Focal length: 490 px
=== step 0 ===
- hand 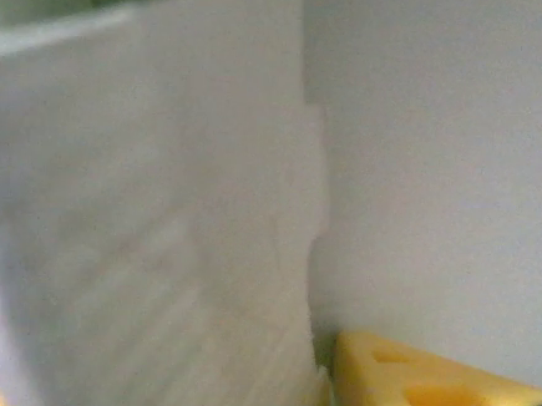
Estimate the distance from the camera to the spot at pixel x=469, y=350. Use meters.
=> 0.112 m.
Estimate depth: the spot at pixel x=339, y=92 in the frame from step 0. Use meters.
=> 0.082 m.
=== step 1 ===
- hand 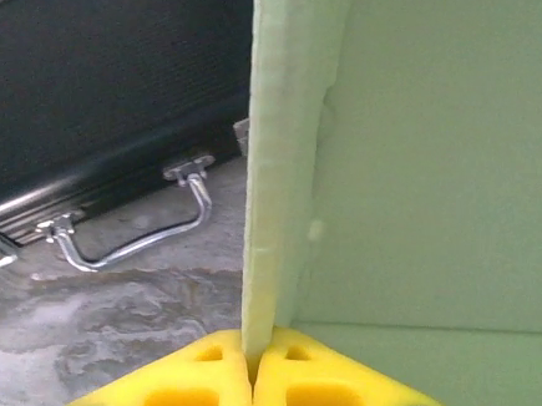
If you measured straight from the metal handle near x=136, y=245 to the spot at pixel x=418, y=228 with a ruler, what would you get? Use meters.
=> 0.236 m.
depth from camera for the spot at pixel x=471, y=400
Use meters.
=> 0.143 m.
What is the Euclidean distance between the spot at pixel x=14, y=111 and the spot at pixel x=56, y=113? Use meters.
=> 0.034 m.
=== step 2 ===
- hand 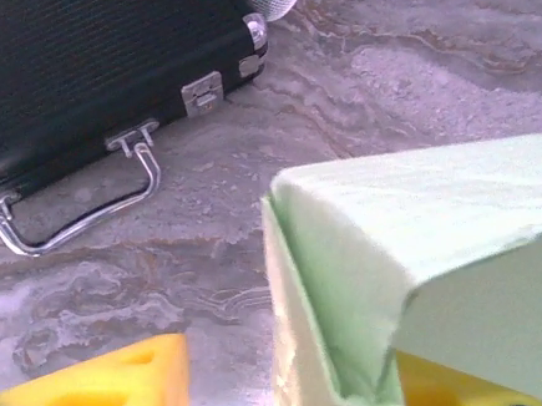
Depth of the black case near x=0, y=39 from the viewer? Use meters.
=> 0.273 m.
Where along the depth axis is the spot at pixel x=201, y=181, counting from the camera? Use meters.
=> 0.325 m.
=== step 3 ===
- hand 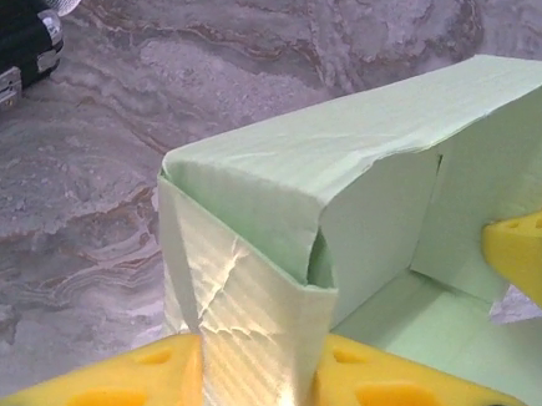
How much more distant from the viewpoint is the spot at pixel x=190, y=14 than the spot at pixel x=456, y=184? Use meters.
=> 0.201 m.
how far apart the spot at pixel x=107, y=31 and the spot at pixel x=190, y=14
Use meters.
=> 0.074 m.
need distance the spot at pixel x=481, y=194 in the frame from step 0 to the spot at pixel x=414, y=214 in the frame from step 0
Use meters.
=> 0.015 m.
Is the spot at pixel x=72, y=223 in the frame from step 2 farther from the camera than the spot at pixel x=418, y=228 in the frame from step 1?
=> Yes.
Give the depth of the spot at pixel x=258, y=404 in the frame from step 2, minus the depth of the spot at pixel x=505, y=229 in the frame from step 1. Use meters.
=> 0.158 m.
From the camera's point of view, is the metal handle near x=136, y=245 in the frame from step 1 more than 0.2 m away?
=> Yes.
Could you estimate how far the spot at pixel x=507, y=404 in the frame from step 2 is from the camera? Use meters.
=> 0.066 m.
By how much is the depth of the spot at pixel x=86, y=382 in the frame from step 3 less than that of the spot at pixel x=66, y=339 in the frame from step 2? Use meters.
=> 0.225 m.
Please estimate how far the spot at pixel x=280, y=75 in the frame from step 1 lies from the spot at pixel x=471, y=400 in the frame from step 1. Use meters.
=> 0.117 m.
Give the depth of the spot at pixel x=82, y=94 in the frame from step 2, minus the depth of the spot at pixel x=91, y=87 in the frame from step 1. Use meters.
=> -0.054 m.
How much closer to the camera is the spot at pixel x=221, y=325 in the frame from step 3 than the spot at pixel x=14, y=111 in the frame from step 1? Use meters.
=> 0.233 m.
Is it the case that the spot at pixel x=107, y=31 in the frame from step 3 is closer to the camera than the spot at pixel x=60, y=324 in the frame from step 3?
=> No.
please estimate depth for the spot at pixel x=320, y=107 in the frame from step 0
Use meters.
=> 0.082 m.
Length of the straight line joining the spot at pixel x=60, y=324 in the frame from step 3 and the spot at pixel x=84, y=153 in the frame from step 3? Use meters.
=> 0.117 m.
